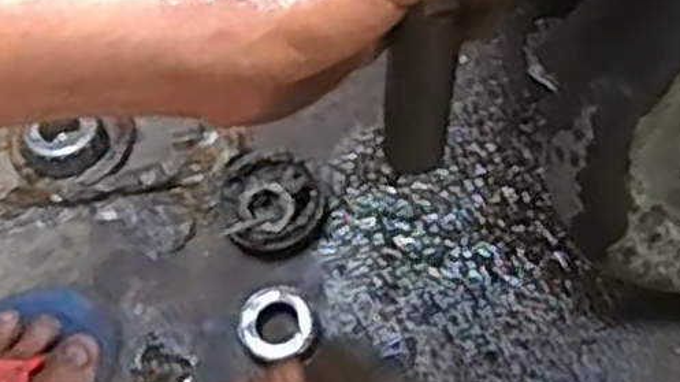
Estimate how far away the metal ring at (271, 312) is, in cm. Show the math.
Endpoints: (236, 327), (319, 327)
Real size ~ 5.5 cm
Size in pixels = 319 - 236 = 83 px
Focal length ~ 1040 px
Depth = focal length * real size / size in pixels = 1040 * 5.5 / 83 = 68.9 cm
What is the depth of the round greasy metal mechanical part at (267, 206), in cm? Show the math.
Endpoints: (219, 206), (327, 206)
Real size ~ 7.5 cm
Size in pixels = 327 - 219 = 108 px
Depth = focal length * real size / size in pixels = 1040 * 7.5 / 108 = 72.2 cm
